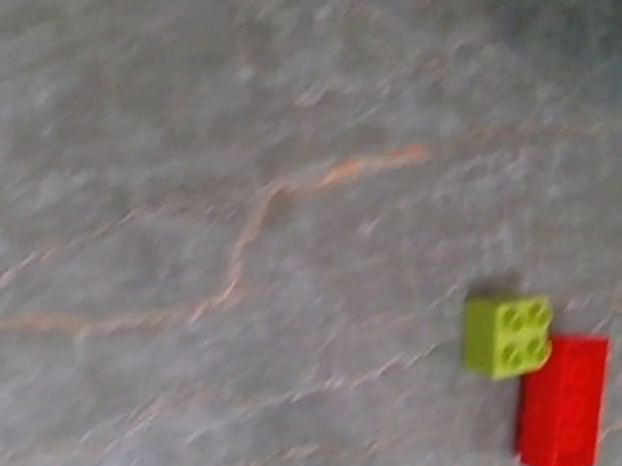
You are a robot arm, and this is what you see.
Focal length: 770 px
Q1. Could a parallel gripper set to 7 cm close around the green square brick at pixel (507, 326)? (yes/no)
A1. yes

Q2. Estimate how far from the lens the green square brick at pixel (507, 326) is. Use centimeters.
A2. 32.3 cm

